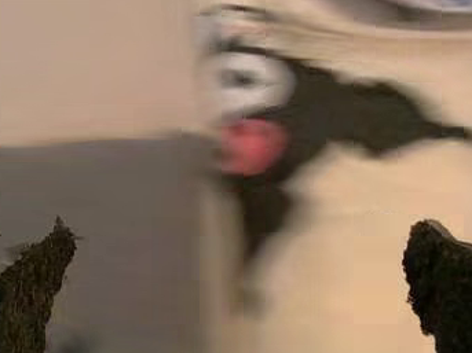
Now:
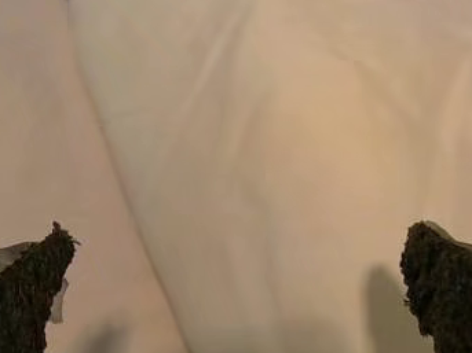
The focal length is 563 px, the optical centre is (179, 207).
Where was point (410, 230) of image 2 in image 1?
on the gripper
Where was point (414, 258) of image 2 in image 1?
on the gripper
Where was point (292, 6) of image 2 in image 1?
out of view
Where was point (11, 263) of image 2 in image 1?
on the gripper
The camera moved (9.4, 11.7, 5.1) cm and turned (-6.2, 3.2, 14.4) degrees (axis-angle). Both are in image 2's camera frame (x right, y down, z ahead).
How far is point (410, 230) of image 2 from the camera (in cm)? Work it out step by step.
Match in image 1: it moves with the camera, so can't triangulate
Depth by eye ≈ 11.4 cm
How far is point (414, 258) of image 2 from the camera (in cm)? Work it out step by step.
Match in image 1: it moves with the camera, so can't triangulate
Depth by eye ≈ 10.8 cm
